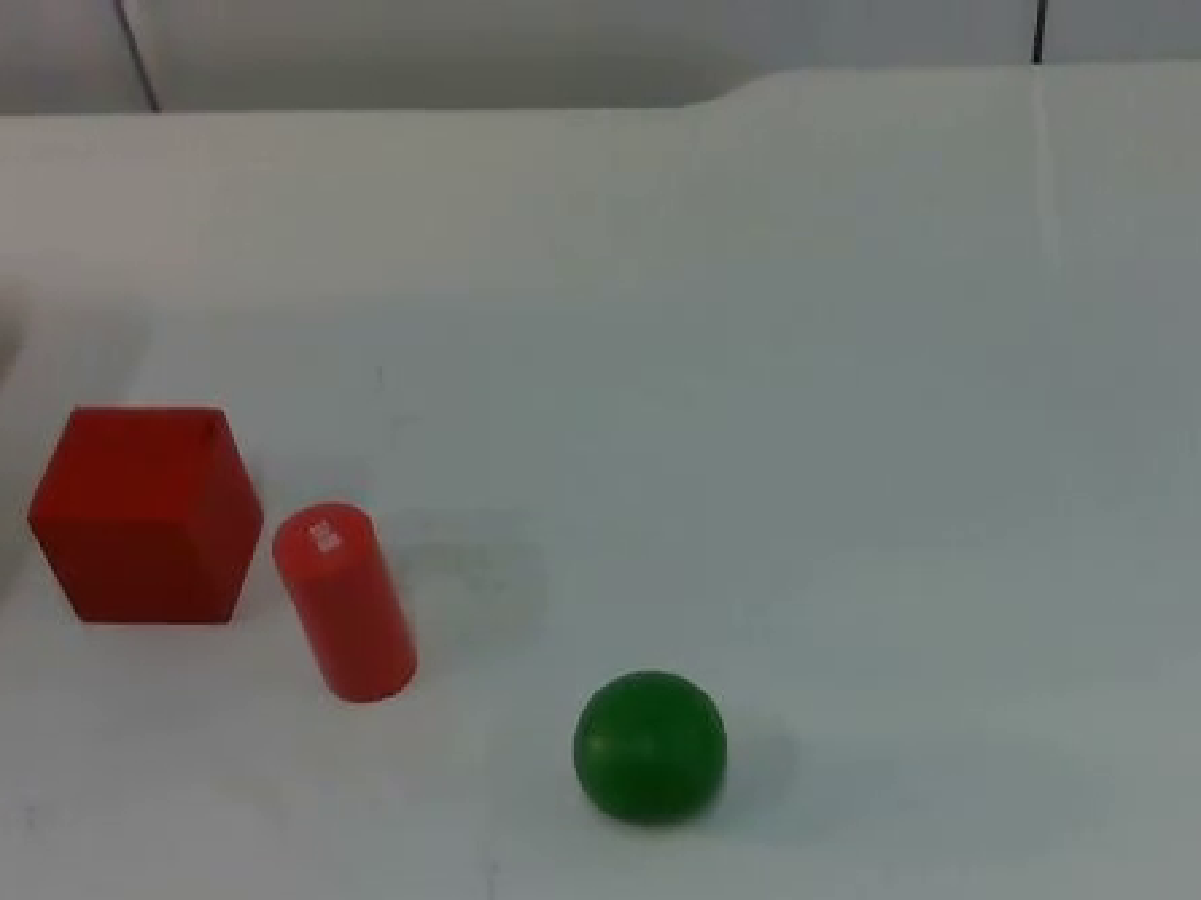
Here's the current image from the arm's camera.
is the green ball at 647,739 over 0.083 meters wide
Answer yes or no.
no
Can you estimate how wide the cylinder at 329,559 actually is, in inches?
1.1 inches
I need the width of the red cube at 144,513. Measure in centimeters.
7.2 centimeters
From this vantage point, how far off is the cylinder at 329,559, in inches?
18.1 inches
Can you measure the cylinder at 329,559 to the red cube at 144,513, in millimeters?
70 millimeters
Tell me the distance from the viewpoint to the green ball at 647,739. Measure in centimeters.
44.7 centimeters
